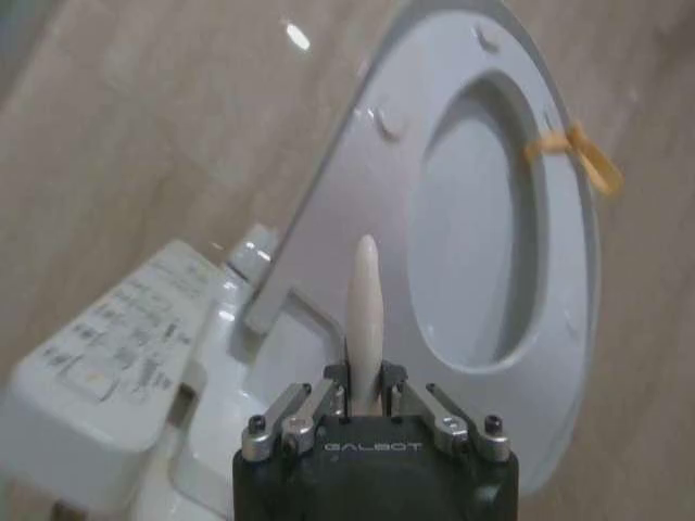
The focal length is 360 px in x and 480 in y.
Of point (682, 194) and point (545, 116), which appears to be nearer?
point (545, 116)

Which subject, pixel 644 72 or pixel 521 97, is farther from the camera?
pixel 644 72

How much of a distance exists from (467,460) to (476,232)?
39.2cm

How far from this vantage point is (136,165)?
57.2 cm

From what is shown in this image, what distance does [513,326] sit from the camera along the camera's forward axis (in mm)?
444

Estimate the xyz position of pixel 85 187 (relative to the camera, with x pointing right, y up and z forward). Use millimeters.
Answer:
(-410, 90, 545)

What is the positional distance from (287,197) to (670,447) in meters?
0.734

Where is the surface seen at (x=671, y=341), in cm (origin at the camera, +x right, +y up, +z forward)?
(59.3, -10.7, 63.5)

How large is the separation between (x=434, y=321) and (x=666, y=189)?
69.5 centimetres

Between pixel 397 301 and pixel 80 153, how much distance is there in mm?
526

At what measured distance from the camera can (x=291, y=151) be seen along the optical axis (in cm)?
67.1

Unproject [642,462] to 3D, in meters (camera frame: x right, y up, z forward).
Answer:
(0.504, -0.256, 0.594)

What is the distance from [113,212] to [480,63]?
1.879 ft

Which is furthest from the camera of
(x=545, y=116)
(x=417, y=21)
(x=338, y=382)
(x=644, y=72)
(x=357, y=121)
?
(x=644, y=72)

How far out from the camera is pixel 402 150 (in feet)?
1.195

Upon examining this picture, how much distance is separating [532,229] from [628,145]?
2.168 ft

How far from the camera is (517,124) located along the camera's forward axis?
499 mm

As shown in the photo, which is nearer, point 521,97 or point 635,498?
point 521,97

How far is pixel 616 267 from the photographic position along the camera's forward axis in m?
0.780

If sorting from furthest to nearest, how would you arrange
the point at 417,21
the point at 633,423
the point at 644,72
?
the point at 644,72 → the point at 633,423 → the point at 417,21

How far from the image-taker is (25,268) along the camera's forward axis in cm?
51.6

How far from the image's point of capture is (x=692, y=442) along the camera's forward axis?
0.555 meters

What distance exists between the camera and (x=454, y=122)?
0.469 meters
